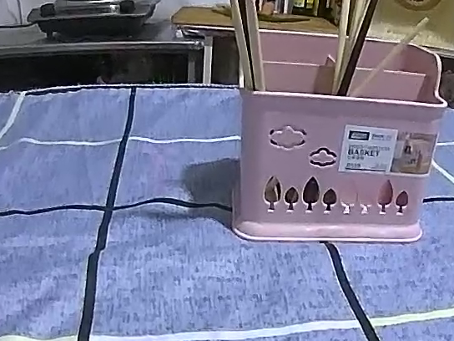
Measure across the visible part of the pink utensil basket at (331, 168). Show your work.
Actual size: about 13.8 cm
Edges: (241, 134), (434, 147)
Apparent size = sqrt((434 - 241)^2 + (147 - 134)^2) = 193 px
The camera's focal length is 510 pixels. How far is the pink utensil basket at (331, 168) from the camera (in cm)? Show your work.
Depth = focal length * actual size / apparent size = 510 * 13.8 / 193 = 36.5 cm
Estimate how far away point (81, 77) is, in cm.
130.3
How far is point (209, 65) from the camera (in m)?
1.24
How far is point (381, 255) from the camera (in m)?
0.37
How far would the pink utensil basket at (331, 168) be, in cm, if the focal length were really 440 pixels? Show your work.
Depth = focal length * actual size / apparent size = 440 * 13.8 / 193 = 31.5 cm
